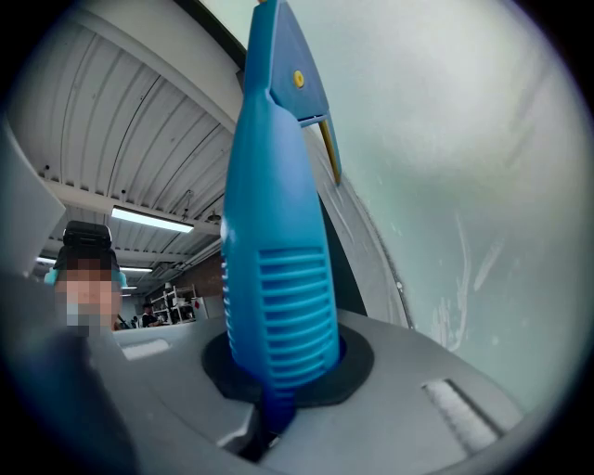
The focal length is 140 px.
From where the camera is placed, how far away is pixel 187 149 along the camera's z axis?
1.164m

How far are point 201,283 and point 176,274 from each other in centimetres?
125.2

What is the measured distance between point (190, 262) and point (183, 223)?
6.215 ft

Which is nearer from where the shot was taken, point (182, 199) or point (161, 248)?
point (182, 199)

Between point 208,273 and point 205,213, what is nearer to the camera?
point 205,213

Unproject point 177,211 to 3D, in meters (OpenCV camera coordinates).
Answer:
(-1.856, -0.325, 1.896)

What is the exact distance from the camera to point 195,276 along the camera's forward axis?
332.6 cm

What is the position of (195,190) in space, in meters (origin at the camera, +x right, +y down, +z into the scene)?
(-1.371, -0.570, 1.716)

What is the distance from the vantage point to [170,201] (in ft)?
5.462

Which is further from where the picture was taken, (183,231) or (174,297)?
(174,297)

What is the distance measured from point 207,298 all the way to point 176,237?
56.19 inches

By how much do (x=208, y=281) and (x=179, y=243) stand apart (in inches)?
45.32

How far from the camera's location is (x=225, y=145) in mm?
1316

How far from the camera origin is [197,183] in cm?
161.8

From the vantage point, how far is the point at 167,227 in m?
1.613

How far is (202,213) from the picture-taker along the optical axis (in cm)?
222.8

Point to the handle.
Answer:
(276, 277)

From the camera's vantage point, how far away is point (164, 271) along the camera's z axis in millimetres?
3082
